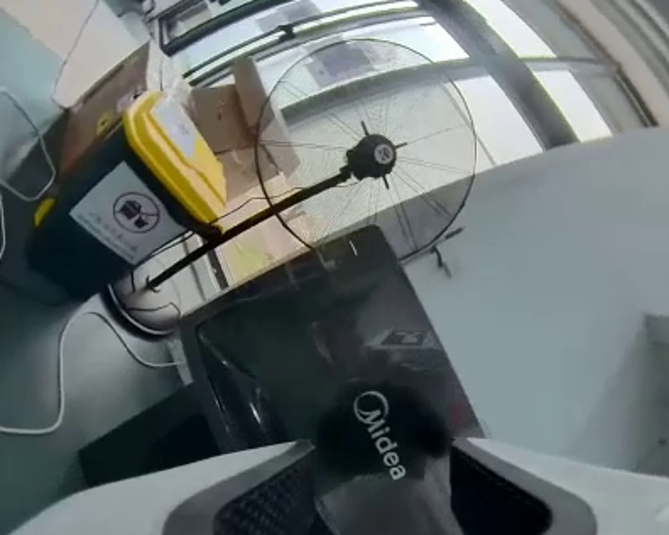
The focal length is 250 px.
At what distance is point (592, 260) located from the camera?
0.980 m

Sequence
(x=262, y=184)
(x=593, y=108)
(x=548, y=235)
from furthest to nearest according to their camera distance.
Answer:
1. (x=593, y=108)
2. (x=548, y=235)
3. (x=262, y=184)

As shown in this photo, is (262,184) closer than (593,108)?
Yes

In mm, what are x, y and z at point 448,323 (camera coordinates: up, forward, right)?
(-242, 1041, 504)

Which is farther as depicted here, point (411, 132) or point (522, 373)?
point (411, 132)

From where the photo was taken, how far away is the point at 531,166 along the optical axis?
1.124 m

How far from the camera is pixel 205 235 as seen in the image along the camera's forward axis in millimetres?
692

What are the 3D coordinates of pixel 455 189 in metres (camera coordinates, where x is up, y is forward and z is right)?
(0.396, 1.146, 0.565)

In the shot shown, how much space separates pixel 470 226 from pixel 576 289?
0.697 meters

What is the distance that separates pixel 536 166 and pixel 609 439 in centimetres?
174.7

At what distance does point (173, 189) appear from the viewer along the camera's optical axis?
0.601 m

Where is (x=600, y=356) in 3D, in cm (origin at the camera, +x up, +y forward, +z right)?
(-44.5, 87.7, 145.1)

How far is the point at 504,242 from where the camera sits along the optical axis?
1.070m

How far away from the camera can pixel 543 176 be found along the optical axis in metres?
1.106

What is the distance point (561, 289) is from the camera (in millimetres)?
983

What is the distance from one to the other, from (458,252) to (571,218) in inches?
29.35

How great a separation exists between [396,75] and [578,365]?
199.6 cm

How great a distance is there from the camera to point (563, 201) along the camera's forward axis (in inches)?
41.88

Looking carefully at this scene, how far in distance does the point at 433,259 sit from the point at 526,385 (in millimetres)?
795

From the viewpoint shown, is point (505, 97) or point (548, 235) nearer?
point (548, 235)

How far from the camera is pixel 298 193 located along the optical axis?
986 mm

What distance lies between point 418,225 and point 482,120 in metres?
1.241

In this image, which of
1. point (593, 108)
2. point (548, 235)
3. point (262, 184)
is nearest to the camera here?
point (262, 184)
